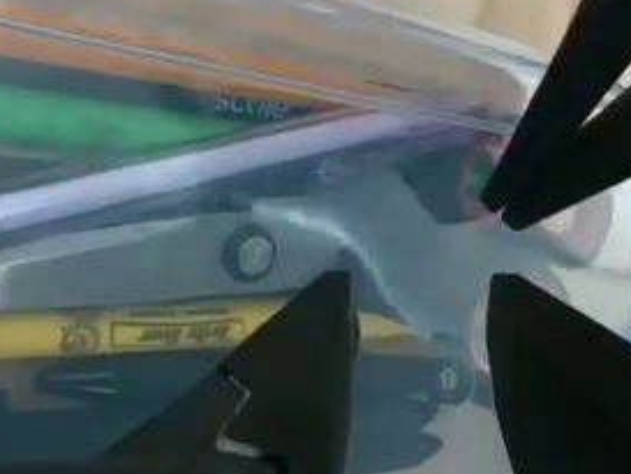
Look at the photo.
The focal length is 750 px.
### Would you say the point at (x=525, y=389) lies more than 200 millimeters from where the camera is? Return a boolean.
false

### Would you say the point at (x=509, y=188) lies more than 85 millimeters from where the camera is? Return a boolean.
true

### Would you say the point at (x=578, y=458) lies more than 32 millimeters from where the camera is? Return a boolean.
true

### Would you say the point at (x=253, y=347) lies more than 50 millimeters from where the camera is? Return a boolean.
true

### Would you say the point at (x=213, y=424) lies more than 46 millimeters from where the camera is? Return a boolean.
true

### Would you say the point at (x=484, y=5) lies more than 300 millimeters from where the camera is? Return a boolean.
false

